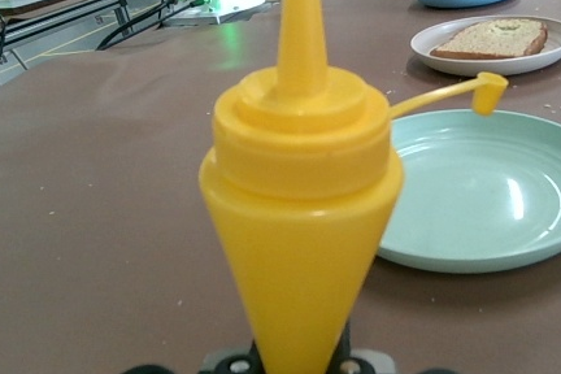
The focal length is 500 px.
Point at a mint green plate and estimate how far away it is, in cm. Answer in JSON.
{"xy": [505, 188], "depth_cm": 36.0}
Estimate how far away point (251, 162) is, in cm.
9.1
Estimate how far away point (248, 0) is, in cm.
108.9
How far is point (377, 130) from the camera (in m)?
0.094
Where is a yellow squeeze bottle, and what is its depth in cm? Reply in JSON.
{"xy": [301, 175], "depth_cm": 9.0}
